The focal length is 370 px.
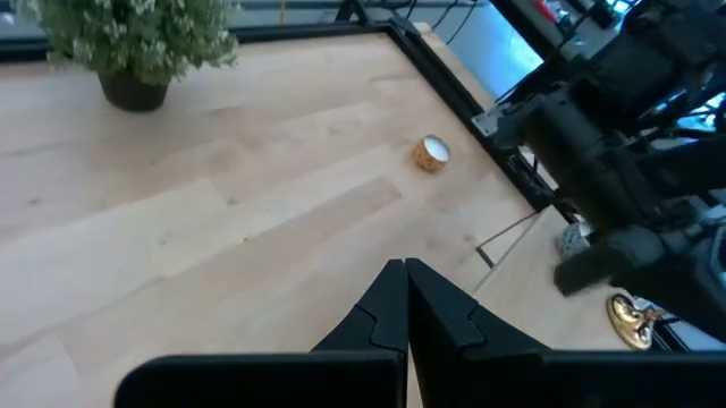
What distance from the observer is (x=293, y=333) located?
40.6 centimetres

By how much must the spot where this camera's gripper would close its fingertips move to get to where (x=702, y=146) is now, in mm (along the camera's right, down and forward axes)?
(196, -56, 113)

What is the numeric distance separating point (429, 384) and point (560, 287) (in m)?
0.186

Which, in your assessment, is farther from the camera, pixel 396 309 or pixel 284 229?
pixel 284 229

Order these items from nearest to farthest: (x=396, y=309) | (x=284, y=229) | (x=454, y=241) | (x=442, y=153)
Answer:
(x=396, y=309) → (x=284, y=229) → (x=454, y=241) → (x=442, y=153)

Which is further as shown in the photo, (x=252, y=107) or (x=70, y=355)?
(x=252, y=107)

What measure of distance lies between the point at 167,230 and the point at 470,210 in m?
0.479

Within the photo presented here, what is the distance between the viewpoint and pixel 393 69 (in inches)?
30.23

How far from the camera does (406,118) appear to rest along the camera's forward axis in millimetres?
704

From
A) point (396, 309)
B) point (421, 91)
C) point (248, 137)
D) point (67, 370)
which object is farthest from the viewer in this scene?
point (421, 91)

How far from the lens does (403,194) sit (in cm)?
59.6

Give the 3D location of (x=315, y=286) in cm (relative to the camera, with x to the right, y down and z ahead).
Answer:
(-6.0, 9.5, 44.6)

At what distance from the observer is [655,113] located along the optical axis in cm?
26.6

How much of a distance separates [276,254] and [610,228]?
33.9 centimetres

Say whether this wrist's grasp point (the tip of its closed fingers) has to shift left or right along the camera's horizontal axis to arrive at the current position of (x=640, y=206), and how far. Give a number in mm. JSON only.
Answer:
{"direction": "right", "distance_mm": 173}

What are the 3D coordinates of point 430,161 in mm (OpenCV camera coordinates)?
(112, -80, 632)

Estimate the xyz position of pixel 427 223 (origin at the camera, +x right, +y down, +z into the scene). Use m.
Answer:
(0.098, 0.026, 0.586)

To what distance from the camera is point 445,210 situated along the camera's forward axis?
2.048 feet

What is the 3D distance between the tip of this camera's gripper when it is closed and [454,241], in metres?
0.506

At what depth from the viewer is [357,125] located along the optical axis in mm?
629

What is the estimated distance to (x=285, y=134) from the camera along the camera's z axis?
0.543 m

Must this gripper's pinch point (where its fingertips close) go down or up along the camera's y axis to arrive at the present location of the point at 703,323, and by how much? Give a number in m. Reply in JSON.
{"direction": "down", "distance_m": 0.057}

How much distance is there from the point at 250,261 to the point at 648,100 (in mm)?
396

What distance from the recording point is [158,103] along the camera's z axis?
45.8cm

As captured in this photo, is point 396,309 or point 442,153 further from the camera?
point 442,153

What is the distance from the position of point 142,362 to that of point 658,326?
0.869 m

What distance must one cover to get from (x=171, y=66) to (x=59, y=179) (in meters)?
0.169
